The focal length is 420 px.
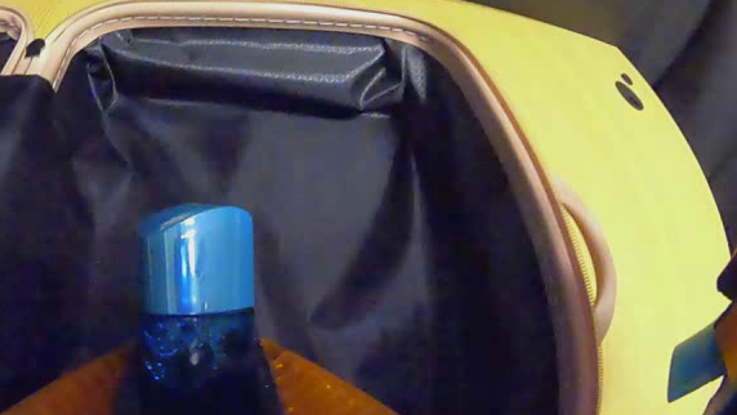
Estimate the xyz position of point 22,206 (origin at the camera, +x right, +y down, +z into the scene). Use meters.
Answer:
(-0.127, 0.004, 0.117)

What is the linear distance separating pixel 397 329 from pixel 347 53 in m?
0.18

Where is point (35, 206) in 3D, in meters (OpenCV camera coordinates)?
(-0.127, 0.003, 0.125)

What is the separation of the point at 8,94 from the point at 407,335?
233mm

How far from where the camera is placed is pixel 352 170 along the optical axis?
0.25 m

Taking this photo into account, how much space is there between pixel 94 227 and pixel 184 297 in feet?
0.32

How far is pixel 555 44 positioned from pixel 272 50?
1.372 ft

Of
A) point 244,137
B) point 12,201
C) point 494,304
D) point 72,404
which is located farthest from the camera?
point 244,137

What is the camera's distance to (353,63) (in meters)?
0.24

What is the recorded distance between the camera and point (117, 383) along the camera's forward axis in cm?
9.9

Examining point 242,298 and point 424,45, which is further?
point 424,45

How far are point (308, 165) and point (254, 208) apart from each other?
0.145 ft

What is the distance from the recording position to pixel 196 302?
11.6 cm

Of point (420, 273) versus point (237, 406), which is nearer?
point (237, 406)

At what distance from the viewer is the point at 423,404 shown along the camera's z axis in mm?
198

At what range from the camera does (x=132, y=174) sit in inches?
7.66

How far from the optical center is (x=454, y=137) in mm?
233

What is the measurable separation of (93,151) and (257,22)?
0.12 metres

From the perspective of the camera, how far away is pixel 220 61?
0.21m

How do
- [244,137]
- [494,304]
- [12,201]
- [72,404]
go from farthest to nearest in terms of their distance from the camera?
[244,137], [494,304], [12,201], [72,404]

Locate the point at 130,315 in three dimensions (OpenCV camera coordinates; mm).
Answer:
(-104, 60, 165)

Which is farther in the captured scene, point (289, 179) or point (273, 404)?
point (289, 179)

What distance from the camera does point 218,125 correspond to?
8.94 inches
